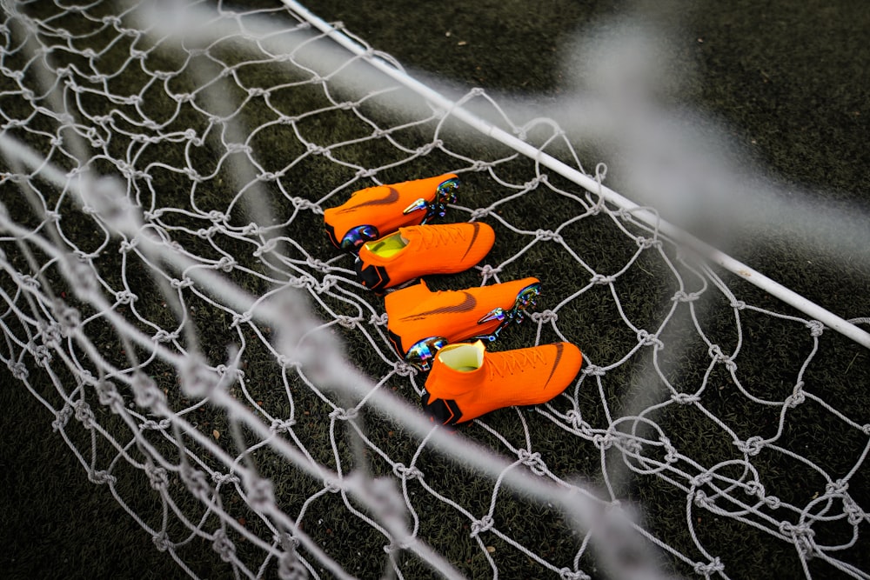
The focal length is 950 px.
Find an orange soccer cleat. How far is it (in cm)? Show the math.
Pixel: (496, 379)
Opposite edges: (423, 395), (581, 362)
Size in the image = √((581 − 423)² + (395 − 362)²) = 161 px
Physical size ≈ 27.0 cm
Depth = focal length × physical size ÷ size in the image = 950 × 27.0 ÷ 161 = 159.3 cm
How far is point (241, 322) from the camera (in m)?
1.725
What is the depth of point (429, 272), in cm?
175.3
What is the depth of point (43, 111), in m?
2.009
